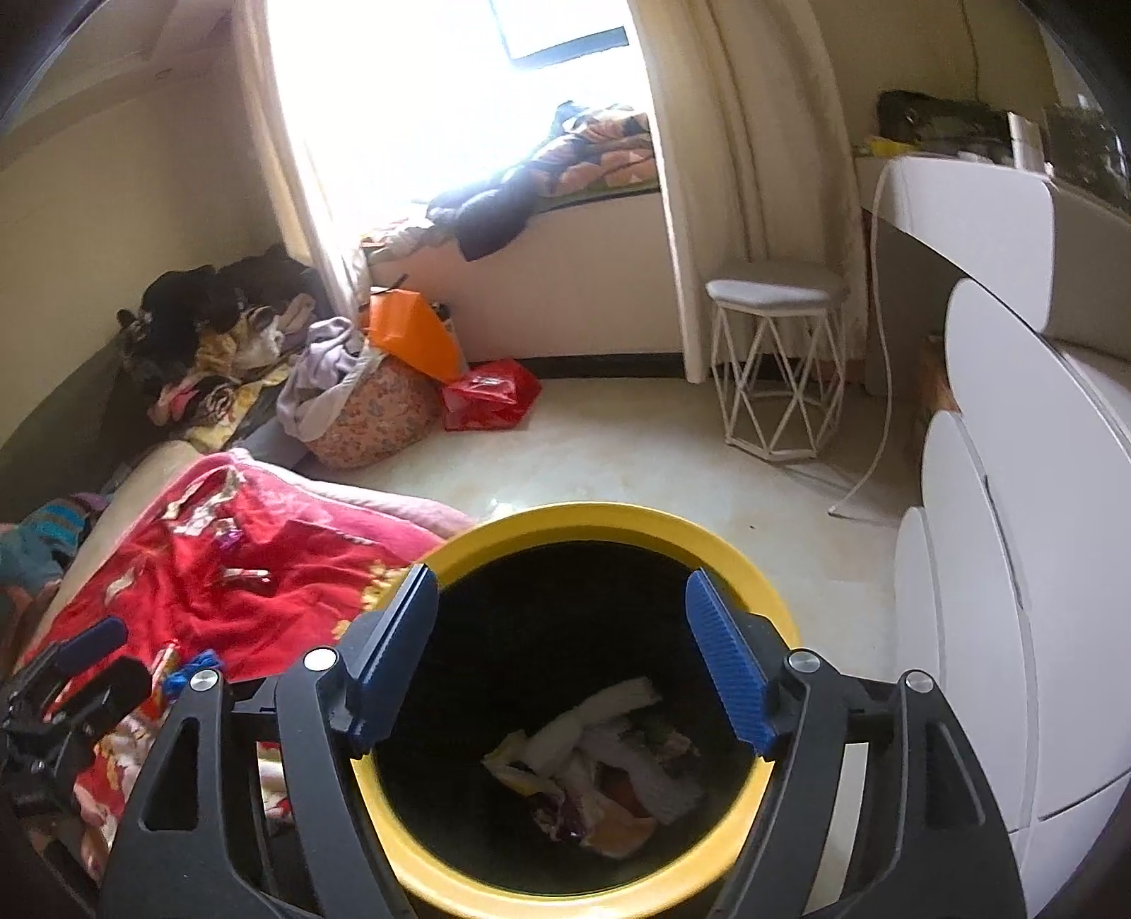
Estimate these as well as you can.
Between the orange bag @ column 406, row 326 and the white stool @ column 783, row 295, the more distant from the lens is the orange bag.
Between the yellow-rimmed container @ column 559, row 601 and the red bag @ column 493, row 396, the one that comes first in depth is the yellow-rimmed container.
The width across the red bag @ column 493, row 396 works out to 363 millimetres.
A straight line from the orange bag @ column 406, row 326 to the yellow-rimmed container @ column 559, row 601 would be 1383 millimetres long.
